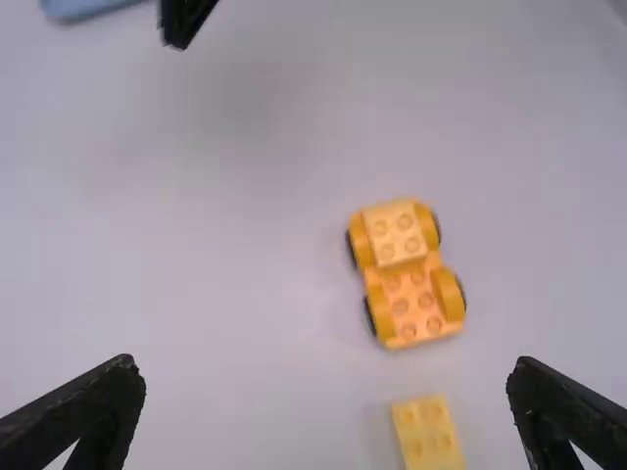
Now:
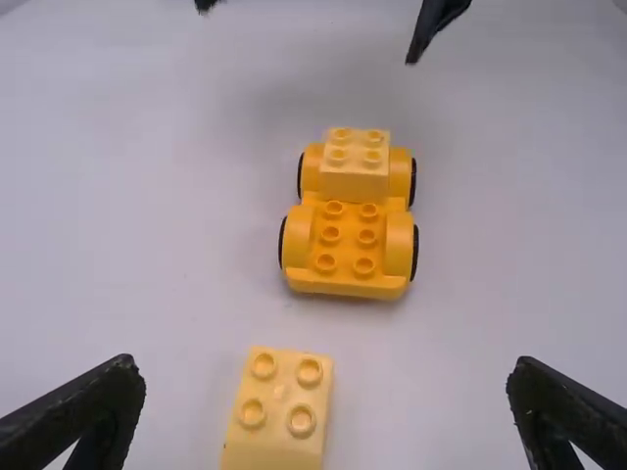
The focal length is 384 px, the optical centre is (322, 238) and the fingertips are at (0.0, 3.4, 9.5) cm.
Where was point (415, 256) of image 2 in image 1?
[464, 299]
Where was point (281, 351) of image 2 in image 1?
[413, 405]
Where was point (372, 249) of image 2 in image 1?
[432, 305]
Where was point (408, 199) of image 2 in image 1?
[438, 246]
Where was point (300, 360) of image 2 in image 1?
[428, 408]
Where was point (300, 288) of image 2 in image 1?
[395, 350]
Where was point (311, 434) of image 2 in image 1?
[451, 449]
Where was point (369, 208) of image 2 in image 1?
[417, 271]
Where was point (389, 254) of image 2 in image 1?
[447, 306]
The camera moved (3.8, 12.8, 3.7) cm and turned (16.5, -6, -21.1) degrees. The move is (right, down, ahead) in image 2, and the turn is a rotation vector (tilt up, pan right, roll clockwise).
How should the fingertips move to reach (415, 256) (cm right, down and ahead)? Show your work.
In image 1: (464, 299)
Lens distortion: small
Corrected for the turn = (464, 299) rotated by (-16.5, 6, 21.1) degrees = (471, 491)
Shift in y = 491 - 256 = 235 px
Pixels from centre = 491 - 238 = 253 px
Depth = (focal length · move down - pixels from centre · move ahead) / shift = (384 · 12.8 - 253 · 3.7) / 235 = (4915.2 - 936.1) / 235 = 3979.1 / 235 = 16.9 cm
Right of the camera = (x - centre x) · depth / focal length = (415 - 322) · 16.9 / 384 = 4.1 cm
Down from the camera = (y - centre y) · depth / focal length = (256 - 238) · 16.9 / 384 = 0.8 cm
From the fingertips = (right, down, depth) - fingertips = (4.1, 0.8, 16.9) - (0.0, 3.4, 9.5) = (4.1, -2.6, 7.4) cm
Would closing now pinch that exact spot? no
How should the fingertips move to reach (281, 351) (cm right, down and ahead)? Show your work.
In image 1: (413, 405)
Lens distortion: small
Corrected for the turn = (413, 405) rotated by (-16.5, 6, 21.1) degrees = (374, 603)
Shift in y = 603 - 351 = 252 px
Pixels from centre = 603 - 238 = 365 px
Depth = (focal length · move down - pixels from centre · move ahead) / shift = (384 · 12.8 - 365 · 3.7) / 252 = (4915.2 - 1350.5) / 252 = 3564.7 / 252 = 14.1 cm
Right of the camera = (x - centre x) · depth / focal length = (281 - 322) · 14.1 / 384 = -1.5 cm
Down from the camera = (y - centre y) · depth / focal length = (351 - 238) · 14.1 / 384 = 4.1 cm
From the fingertips = (right, down, depth) - fingertips = (-1.5, 4.1, 14.1) - (0.0, 3.4, 9.5) = (-1.5, 0.7, 4.6) cm
Would closing now pinch that exact spot? no
